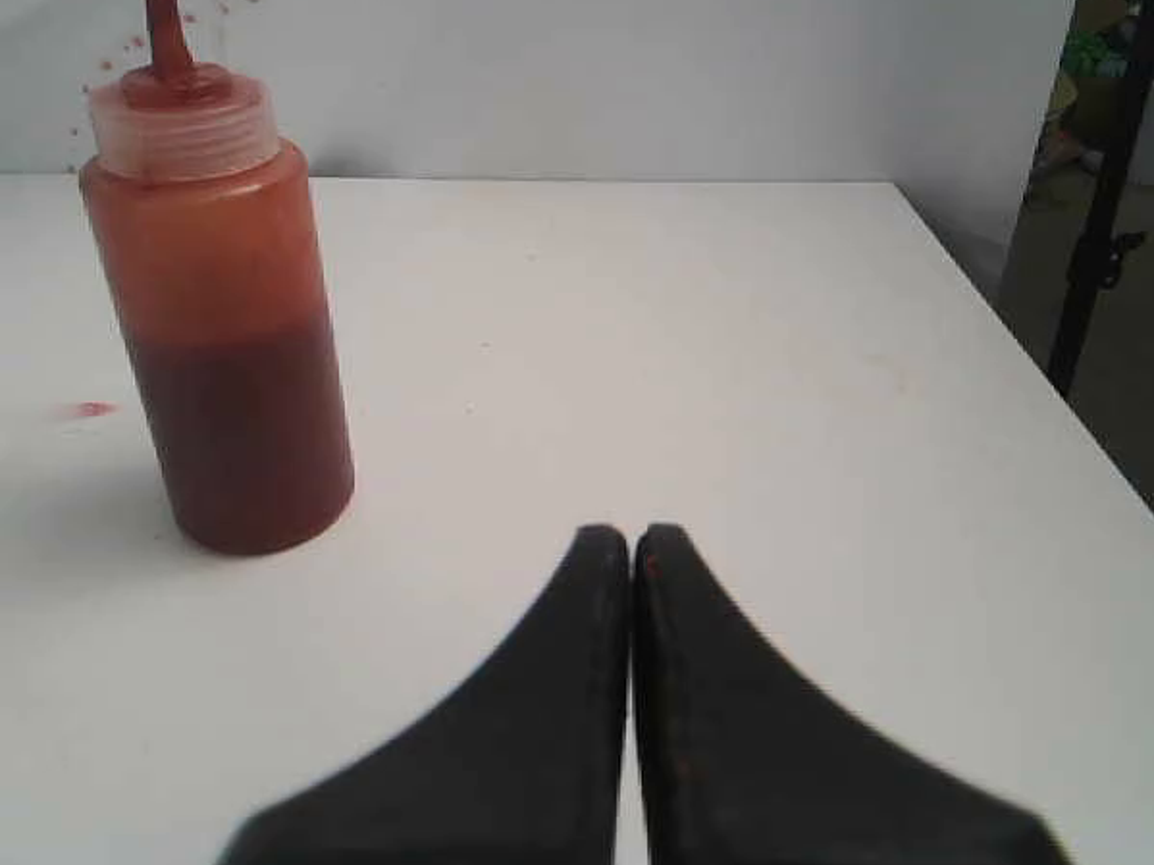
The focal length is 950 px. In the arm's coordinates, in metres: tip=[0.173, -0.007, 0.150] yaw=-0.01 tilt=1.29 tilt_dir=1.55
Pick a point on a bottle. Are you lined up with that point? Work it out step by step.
Bottle: at (220, 301)
Going straight down, the gripper lands: below the picture
Error right in the picture ≈ -0.120 m
Error up in the picture ≈ 0.180 m
Picture right, in the arm's axes = (cos(yaw), sin(yaw)) = (cos(-0.01), sin(-0.01)) = (1.000, -0.010)
Picture up, in the arm's axes = (-sin(yaw), cos(yaw)) = (0.010, 1.000)
Move = error right × picture right + error up × picture up = -0.120 × (1.000, -0.010) + 0.180 × (0.010, 1.000) = (-0.118, 0.181) m
Target = tip + move = (0.173, -0.007) + (-0.118, 0.181) = (0.055, 0.174) m
Distance to move = √((-0.118)² + 0.181²) = 0.216 m
Lined up (within 0.02 m)? 0.216 ≥ 0.02, so no
